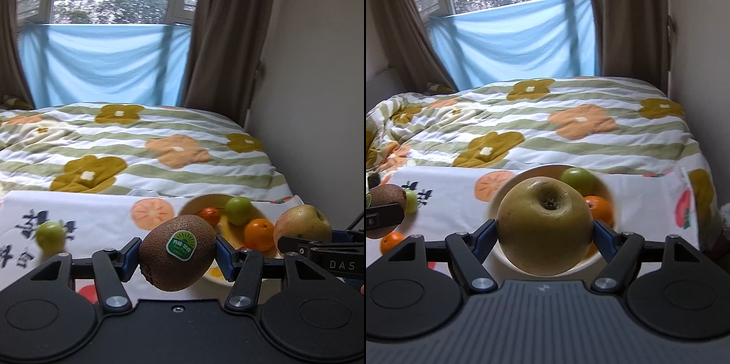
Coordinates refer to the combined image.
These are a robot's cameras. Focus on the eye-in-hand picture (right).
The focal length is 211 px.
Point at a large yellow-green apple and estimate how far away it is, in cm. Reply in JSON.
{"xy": [544, 229], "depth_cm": 10.5}
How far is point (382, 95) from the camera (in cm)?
118.5
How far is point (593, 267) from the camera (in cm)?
25.2
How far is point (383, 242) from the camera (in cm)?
26.7
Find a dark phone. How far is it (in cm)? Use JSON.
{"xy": [373, 180], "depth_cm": 78.3}
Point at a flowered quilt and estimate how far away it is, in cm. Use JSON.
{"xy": [540, 127], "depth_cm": 83.8}
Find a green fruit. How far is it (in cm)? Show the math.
Pixel: (578, 177)
Opposite edges: (565, 169), (594, 189)
Apparent span = √((594 - 565)² + (189 - 169)²) = 35 px
Physical span ≈ 5.3 cm
Depth = focal length × physical span / apparent span = 211 × 5.3 / 35 = 32.0 cm
